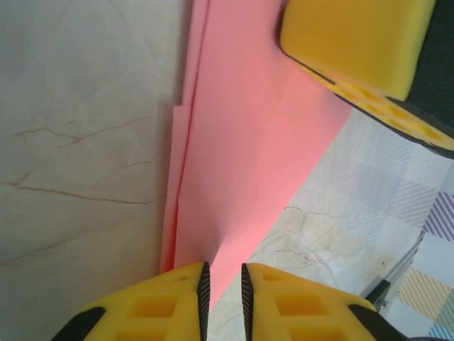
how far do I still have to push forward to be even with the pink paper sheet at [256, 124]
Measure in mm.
25
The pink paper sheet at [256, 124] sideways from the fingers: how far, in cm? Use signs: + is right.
+1
